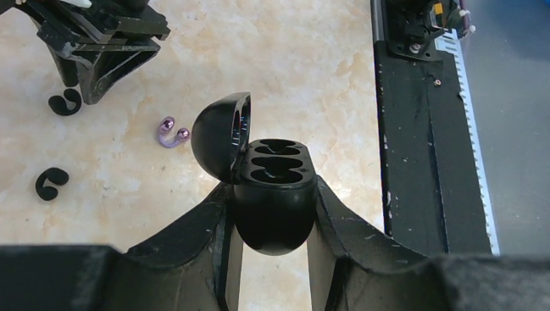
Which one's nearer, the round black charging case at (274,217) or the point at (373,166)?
round black charging case at (274,217)
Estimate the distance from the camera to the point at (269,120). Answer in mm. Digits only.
382
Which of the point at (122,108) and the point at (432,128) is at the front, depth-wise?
point at (122,108)
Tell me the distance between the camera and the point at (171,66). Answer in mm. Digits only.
374
